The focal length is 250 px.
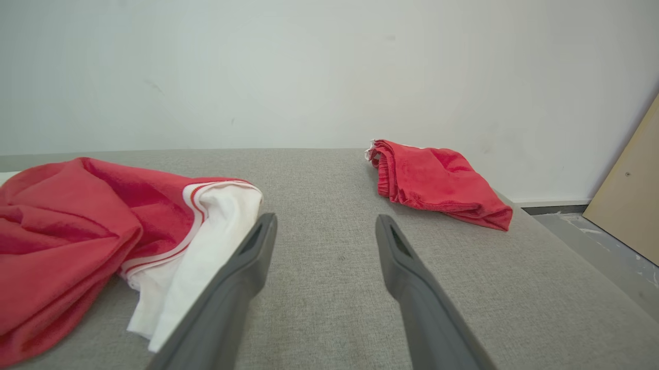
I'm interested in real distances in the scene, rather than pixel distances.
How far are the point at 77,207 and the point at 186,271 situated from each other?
0.405 ft

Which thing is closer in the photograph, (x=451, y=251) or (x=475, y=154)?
(x=451, y=251)

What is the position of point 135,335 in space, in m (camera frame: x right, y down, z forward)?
(-0.130, 0.102, 0.164)

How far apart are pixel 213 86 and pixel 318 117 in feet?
0.804

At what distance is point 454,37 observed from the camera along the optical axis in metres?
0.576

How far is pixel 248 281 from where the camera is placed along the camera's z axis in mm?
80

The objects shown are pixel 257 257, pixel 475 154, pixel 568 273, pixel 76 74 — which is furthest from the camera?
pixel 475 154

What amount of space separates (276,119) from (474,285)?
529 mm

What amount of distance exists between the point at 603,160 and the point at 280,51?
1.106m

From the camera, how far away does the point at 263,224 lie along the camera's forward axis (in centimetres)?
9.6

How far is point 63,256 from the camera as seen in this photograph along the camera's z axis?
0.485 ft

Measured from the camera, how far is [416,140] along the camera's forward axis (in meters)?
0.691

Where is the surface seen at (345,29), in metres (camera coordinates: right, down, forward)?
(0.037, -0.334, 0.538)

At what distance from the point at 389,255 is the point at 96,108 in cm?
73.5

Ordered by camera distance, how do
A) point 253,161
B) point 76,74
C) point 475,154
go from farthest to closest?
point 475,154, point 76,74, point 253,161

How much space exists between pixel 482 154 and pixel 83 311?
0.875 m

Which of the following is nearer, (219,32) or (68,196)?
(68,196)

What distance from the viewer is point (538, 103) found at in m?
0.683

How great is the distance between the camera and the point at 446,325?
0.203 feet

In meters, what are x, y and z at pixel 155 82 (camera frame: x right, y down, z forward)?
(-0.374, -0.221, 0.535)

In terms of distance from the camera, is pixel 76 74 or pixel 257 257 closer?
pixel 257 257

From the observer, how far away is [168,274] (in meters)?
0.176

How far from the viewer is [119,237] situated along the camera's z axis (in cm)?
16.9
